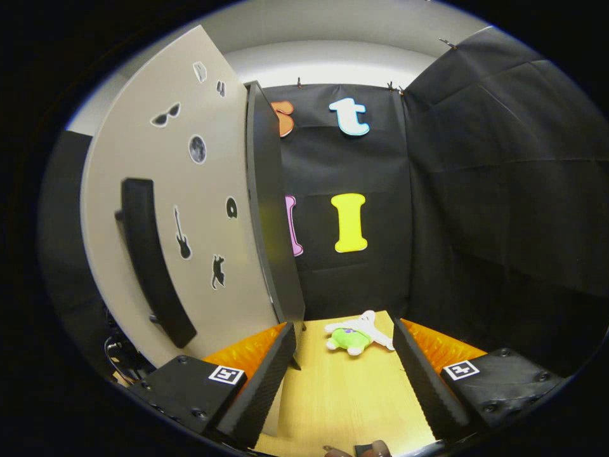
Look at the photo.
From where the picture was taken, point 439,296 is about 74.3 cm away.
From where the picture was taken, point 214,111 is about 25.3 cm away.
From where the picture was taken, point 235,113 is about 33.4 cm away.
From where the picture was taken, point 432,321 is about 77.5 cm away.
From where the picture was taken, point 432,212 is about 78.6 cm away.
